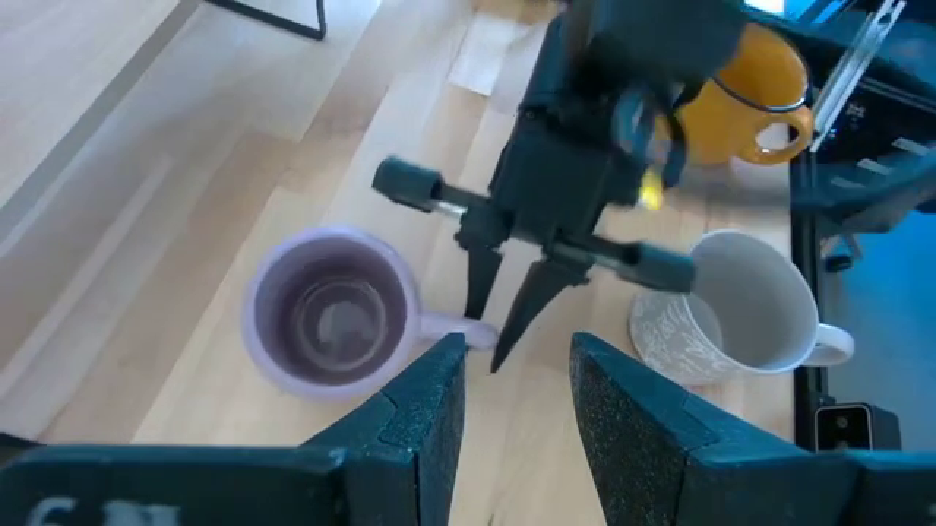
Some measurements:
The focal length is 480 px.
In the camera's image, would moving the lilac mug at column 337, row 323 straight to the left head it toward the pale mug at column 726, row 314?
Answer: No.
Counting the pale mug at column 726, row 314 and the lilac mug at column 337, row 323, how many lie further right in the image than the lilac mug at column 337, row 323: none or one?
Answer: One.
Cropping away the half of the image without the yellow mug at column 729, row 117, which half would be kept, right or left?
Answer: Right.
Is 'go right' good advice for getting the gripper to the yellow mug at column 729, row 117, judging by the camera view?
Answer: Yes.
